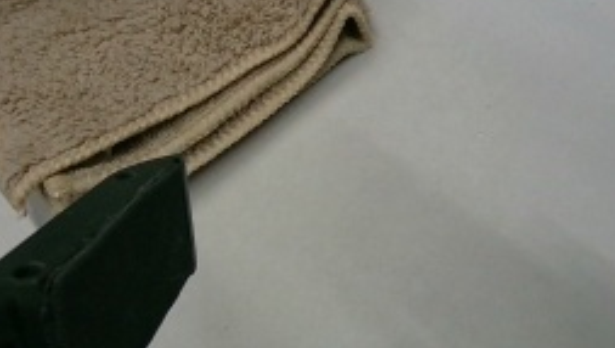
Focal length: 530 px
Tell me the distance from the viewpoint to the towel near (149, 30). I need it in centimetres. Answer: 18.9 cm
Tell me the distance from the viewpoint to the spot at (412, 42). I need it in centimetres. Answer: 17.1 cm
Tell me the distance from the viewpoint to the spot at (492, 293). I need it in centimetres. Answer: 12.6 cm
